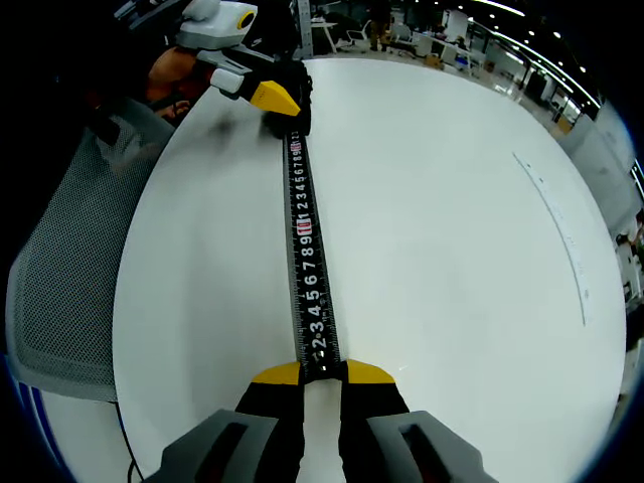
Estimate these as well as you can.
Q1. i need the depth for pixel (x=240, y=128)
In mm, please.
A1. The camera is 215 mm from pixel (x=240, y=128).

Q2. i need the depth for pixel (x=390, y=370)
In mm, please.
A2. The camera is 119 mm from pixel (x=390, y=370).

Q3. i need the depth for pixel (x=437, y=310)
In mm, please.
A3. The camera is 131 mm from pixel (x=437, y=310).

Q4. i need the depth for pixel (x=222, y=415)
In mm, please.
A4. The camera is 51 mm from pixel (x=222, y=415).

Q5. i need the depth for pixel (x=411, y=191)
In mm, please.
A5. The camera is 168 mm from pixel (x=411, y=191).

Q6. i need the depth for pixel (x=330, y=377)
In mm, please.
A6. The camera is 102 mm from pixel (x=330, y=377).

